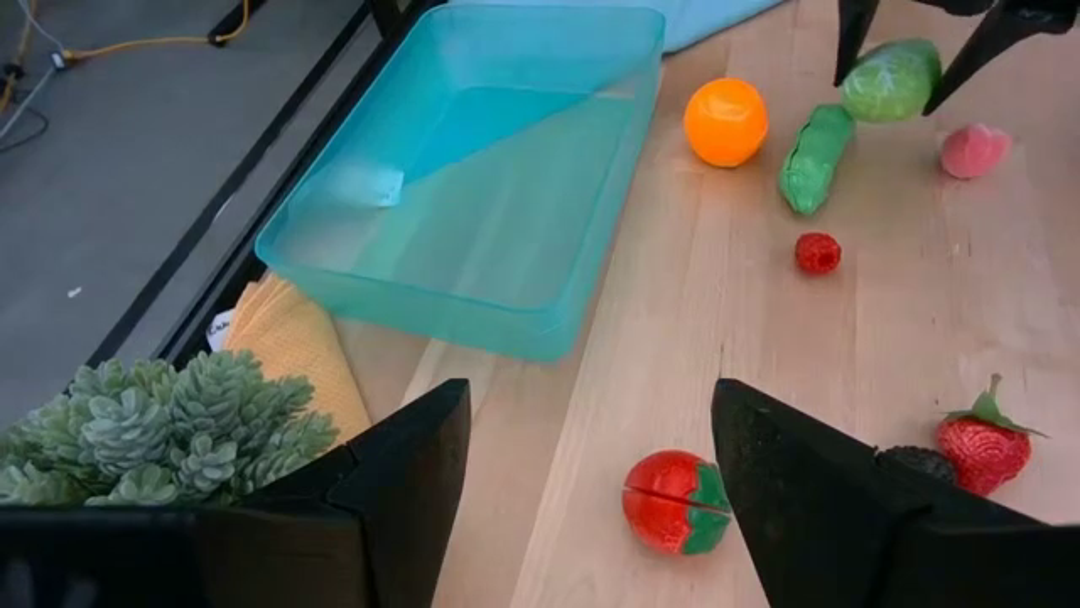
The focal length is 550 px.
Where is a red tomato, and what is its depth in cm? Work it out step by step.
Location: (677, 504)
Endpoints: (675, 450), (675, 554)
Span in the image = 554 - 450 = 104 px
True span ≈ 4.3 cm
Depth = focal length × true span / span in the image = 550 × 4.3 / 104 = 22.7 cm
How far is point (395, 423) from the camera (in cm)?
8.3
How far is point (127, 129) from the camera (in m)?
2.117
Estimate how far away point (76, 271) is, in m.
1.712
